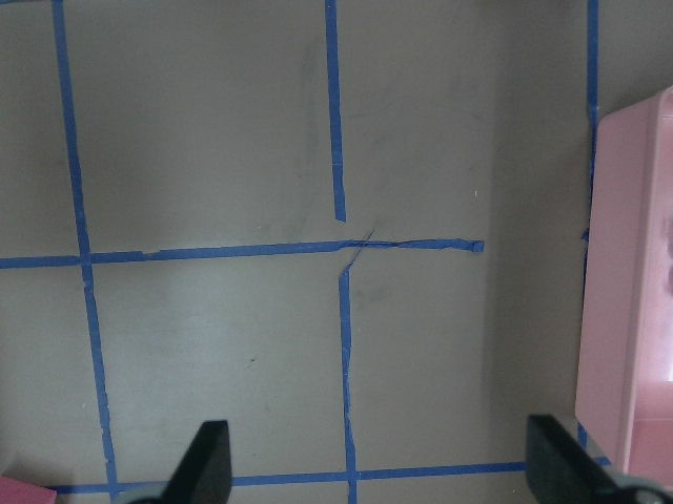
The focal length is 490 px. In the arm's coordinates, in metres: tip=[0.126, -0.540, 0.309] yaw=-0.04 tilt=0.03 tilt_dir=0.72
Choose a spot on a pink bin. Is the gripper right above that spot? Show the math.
Pink bin: pixel (625, 380)
Going straight down, the gripper lands at: (346, 287)
Offset right in the picture ≈ 0.221 m
Offset up in the picture ≈ -0.069 m
Picture right, in the arm's axes = (cos(yaw), sin(yaw)) = (cos(-0.04), sin(-0.04)) = (0.999, -0.040)
Picture up, in the arm's axes = (-sin(yaw), cos(yaw)) = (0.040, 0.999)
Move = offset right × picture right + offset up × picture up = 0.221 × (0.999, -0.040) + (-0.069) × (0.040, 0.999) = (0.218, -0.078) m
Target = tip + move = (0.126, -0.540) + (0.218, -0.078) = (0.344, -0.618) m
Length of the move = √(0.218² + (-0.078)²) = 0.232 m
Lined up (within 0.02 m)? 0.232 ≥ 0.02, so no
